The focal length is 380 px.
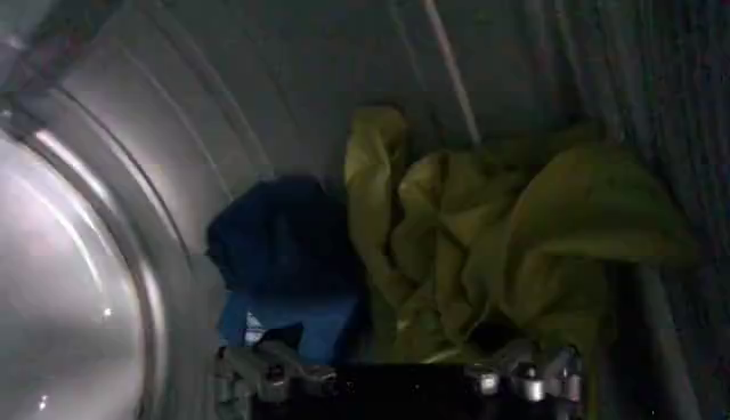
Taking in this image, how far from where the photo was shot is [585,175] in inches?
7.14

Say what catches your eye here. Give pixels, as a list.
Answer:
- clothes (479, 240)
